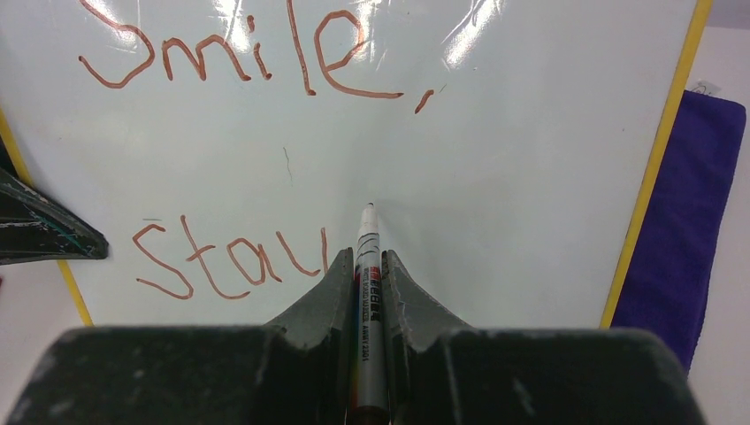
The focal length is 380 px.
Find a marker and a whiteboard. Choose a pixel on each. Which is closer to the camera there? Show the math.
Marker: at (368, 402), depth: about 8.0 cm
Whiteboard: at (219, 167), depth: about 22.6 cm
Depths: 8.0 < 22.6
Closer to the camera: marker
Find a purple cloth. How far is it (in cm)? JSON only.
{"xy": [662, 301], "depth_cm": 28.5}
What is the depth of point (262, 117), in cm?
21.1
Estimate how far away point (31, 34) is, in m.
0.198
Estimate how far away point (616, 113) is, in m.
0.200
